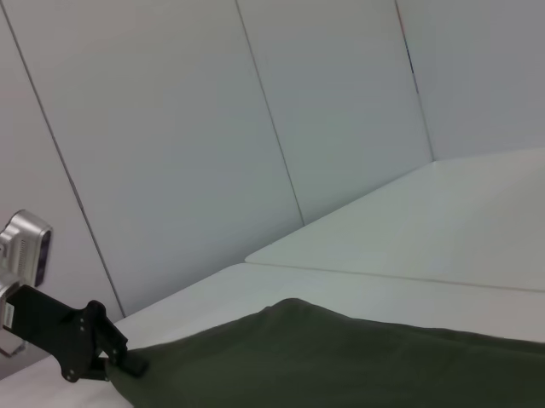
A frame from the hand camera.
In the actual world, the spot at (334, 132) is how far from the shirt seen at (340, 366)? Measure in mm.
Answer: Approx. 738 millimetres
How far is the shirt seen at (340, 366) from me, looking through this camera? Measure in mm.
Answer: Approx. 458 millimetres
Depth check: is the spot at (270, 293) in front of the spot at (482, 251) from the camera's point of view? Reply YES or NO.
Answer: NO
